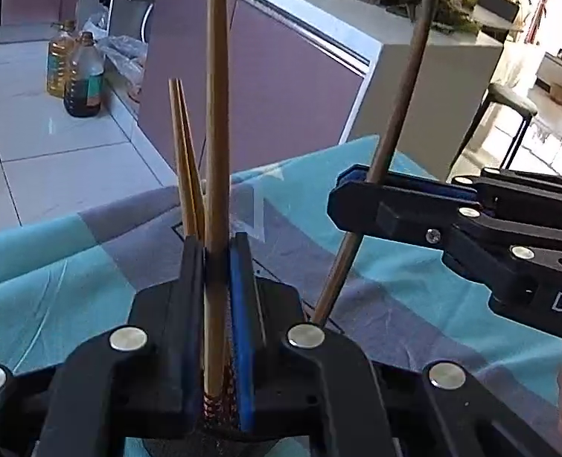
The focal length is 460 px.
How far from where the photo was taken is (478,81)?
2.997 ft

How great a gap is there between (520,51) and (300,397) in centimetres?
460.7

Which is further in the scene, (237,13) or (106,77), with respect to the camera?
(106,77)

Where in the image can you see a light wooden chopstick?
(217, 128)

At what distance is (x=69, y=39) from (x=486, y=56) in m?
1.388

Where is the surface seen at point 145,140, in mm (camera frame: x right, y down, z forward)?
(-443, -284, 1431)

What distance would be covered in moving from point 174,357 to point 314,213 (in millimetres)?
354

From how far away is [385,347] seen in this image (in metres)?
0.336

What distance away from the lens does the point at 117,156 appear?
1.471 metres

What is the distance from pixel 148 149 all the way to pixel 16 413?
1.454m

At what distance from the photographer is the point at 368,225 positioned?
18.6 cm

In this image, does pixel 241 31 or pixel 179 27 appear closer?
pixel 241 31

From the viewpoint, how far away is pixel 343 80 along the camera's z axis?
0.703 m

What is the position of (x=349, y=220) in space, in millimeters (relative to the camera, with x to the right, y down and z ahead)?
(28, -3, 188)

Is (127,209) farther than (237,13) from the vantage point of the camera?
No

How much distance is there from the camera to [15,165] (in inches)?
50.23

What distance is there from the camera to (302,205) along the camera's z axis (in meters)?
0.432

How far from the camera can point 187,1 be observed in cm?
100.4
